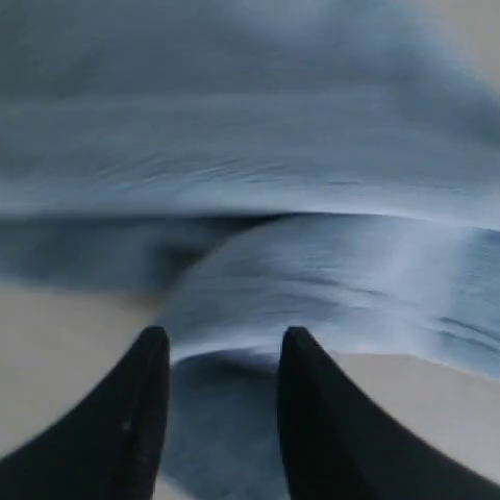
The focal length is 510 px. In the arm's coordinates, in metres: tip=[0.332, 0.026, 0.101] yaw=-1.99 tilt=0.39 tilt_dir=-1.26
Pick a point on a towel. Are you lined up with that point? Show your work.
Towel: pixel (164, 181)
Going straight down, the gripper lands at: (154, 281)
Gap right in the image ~ 0.000 m
Gap up in the image ~ 0.042 m
Image right, in the arm's axes = (cos(yaw), sin(yaw)) = (cos(-1.99), sin(-1.99)) = (-0.407, -0.913)
Image up, in the arm's axes = (-sin(yaw), cos(yaw)) = (0.913, -0.407)
Move = gap right * image right + gap up * image up = 0.000 * (-0.407, -0.913) + 0.042 * (0.913, -0.407) = (0.038, -0.017) m
Goal = tip + move = (0.332, 0.026) + (0.038, -0.017) = (0.370, 0.009) m
Distance to move = sqrt(0.038**2 + (-0.017)**2) = 0.042 m
Lined up (within 0.02 m)? 0.042 >= 0.02, so no
